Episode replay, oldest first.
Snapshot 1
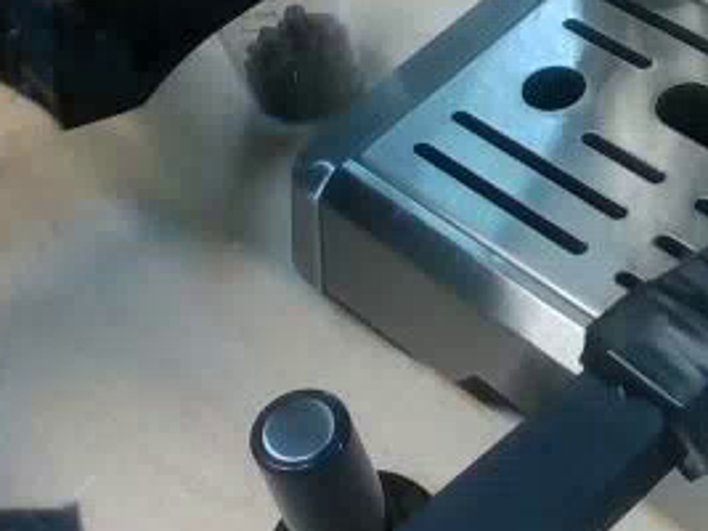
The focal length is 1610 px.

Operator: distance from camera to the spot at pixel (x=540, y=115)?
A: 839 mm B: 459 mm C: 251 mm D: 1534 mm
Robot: B
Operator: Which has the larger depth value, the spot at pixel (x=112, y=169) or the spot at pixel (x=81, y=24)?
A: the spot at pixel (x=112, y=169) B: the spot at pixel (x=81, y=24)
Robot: A
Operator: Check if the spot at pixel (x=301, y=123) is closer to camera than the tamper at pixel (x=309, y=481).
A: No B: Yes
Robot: A
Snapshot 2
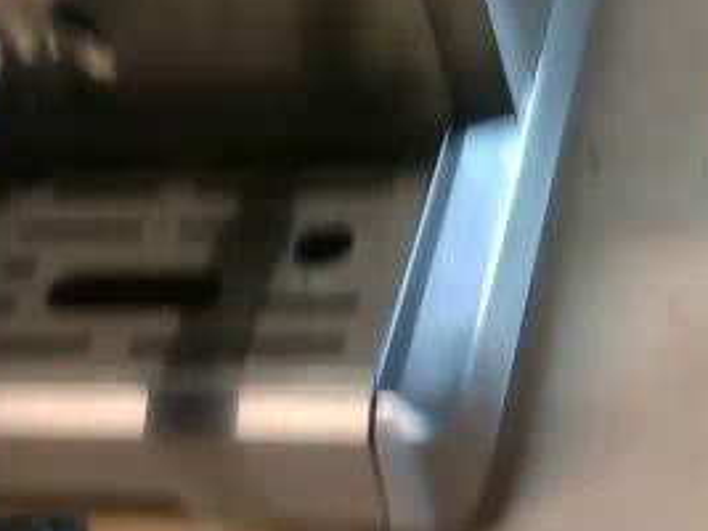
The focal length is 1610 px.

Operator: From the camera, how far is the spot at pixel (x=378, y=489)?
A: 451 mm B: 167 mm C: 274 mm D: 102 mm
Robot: A
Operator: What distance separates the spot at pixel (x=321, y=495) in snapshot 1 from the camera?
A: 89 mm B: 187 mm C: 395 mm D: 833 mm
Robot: C
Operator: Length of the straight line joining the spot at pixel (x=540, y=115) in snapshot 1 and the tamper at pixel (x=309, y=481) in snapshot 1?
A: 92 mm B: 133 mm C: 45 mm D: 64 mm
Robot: B
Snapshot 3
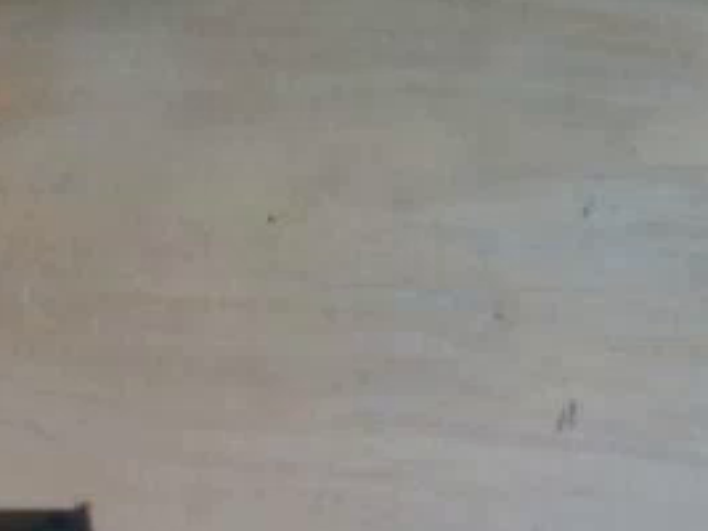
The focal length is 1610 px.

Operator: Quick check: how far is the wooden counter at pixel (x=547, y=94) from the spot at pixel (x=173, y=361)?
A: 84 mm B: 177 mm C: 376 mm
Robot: A
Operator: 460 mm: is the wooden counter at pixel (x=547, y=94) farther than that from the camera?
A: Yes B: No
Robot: B
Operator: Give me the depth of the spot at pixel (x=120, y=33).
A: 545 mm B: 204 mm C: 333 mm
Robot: C
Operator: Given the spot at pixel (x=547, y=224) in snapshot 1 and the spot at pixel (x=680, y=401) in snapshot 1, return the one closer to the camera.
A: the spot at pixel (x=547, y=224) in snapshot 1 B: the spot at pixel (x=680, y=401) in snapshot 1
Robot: B
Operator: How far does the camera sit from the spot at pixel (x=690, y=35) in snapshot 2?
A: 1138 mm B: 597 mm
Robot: B
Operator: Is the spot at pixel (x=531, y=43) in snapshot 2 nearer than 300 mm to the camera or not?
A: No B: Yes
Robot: A
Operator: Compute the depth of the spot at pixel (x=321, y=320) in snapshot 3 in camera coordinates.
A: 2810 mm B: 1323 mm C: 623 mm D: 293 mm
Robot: D
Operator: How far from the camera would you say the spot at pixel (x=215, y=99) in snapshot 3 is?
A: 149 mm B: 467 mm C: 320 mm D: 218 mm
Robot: C
